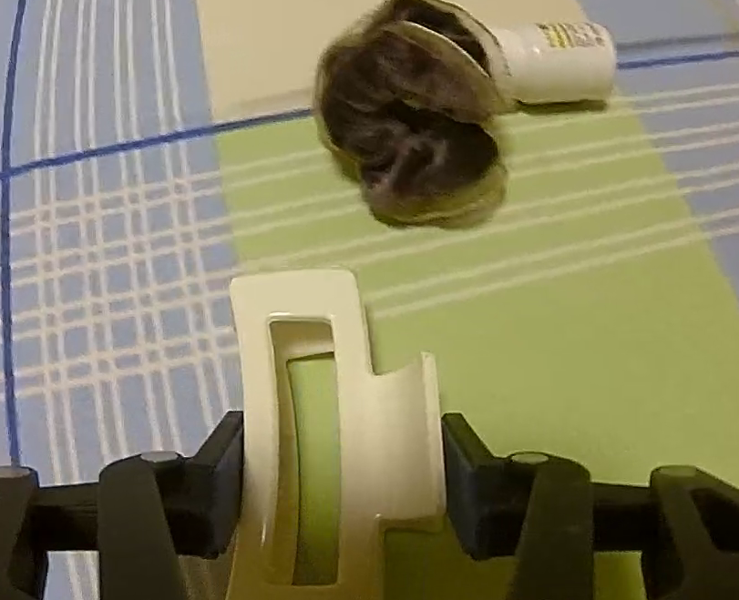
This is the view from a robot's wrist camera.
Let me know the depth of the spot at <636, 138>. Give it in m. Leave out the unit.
0.217
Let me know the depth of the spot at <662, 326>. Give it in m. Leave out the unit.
0.189
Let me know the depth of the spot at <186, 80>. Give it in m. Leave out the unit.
0.215
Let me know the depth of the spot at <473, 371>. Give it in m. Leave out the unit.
0.181
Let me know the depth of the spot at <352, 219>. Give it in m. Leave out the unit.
0.198
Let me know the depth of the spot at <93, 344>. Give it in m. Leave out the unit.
0.178
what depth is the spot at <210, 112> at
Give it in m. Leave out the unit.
0.210
